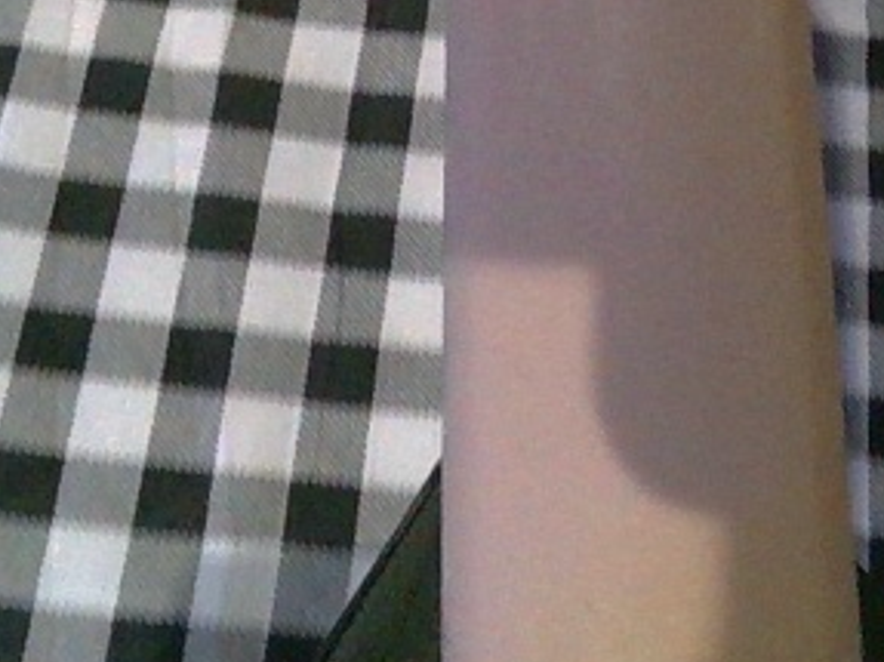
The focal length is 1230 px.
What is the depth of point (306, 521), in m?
0.172
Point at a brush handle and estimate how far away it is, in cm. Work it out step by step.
Position in the image: (639, 161)
Opposite edges: (444, 195), (820, 185)
Apparent size = sqrt((820 - 444)**2 + (195 - 185)**2) = 376 px
Actual size ~ 2.4 cm
Depth = focal length * actual size / apparent size = 1230 * 2.4 / 376 = 7.9 cm
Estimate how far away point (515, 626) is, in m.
0.068
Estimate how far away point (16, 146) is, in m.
0.189
